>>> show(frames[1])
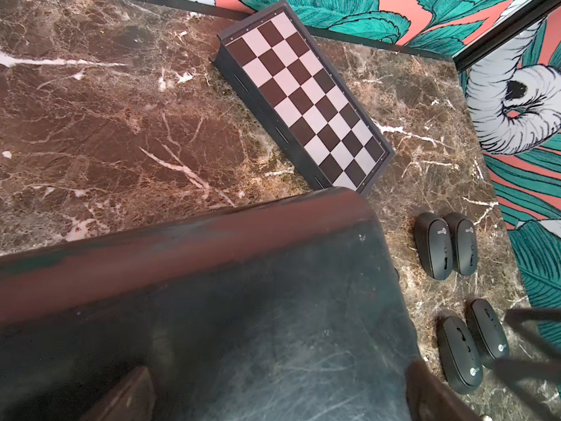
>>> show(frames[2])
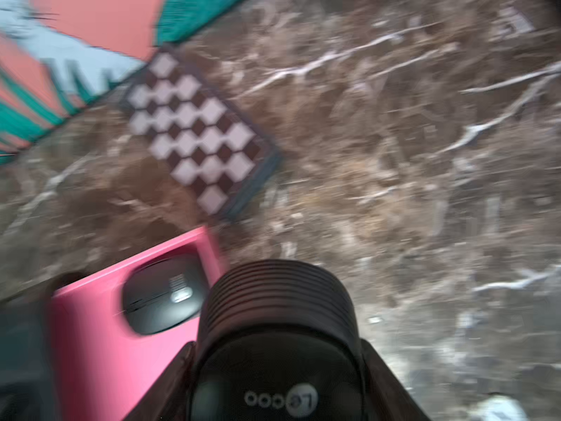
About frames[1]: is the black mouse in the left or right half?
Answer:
Right
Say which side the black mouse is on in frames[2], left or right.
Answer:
Left
